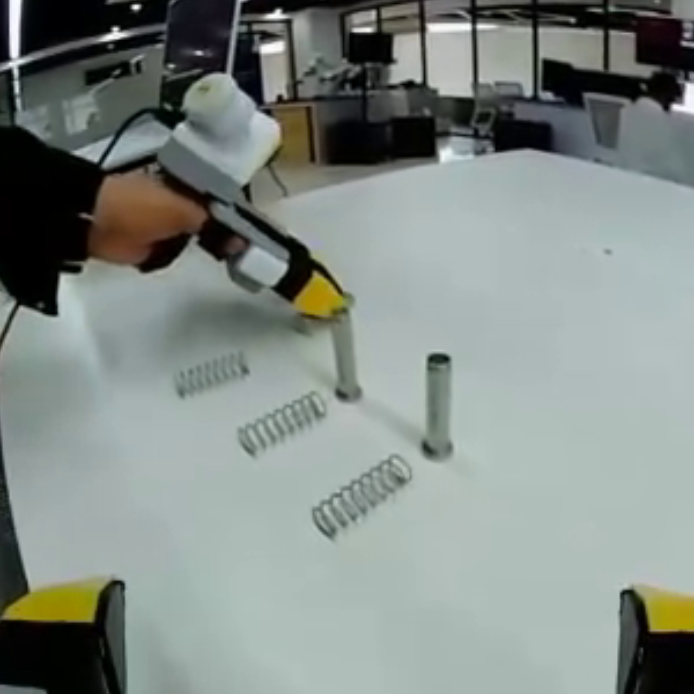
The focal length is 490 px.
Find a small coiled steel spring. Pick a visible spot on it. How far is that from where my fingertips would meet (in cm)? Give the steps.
Where the fingertips would meet: pixel (376, 603), depth ~ 12.5 cm
Small coiled steel spring: pixel (227, 368), depth ~ 34.2 cm
Ahead = object depth - fingertip depth = 34.2 - 12.5 = 21.7 cm
Right of the fingertips ~ -10.0 cm
Down from the fingertips ~ -6.9 cm
Straight-line distance = sqrt(ahead**2 + right**2 + down**2) = sqrt(21.7**2 + (-10.0)**2 + (-6.9)**2) = 24.9 cm
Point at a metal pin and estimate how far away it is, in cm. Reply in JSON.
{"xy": [438, 445], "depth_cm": 25.1}
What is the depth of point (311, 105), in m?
4.181
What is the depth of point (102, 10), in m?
3.837
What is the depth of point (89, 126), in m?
4.394
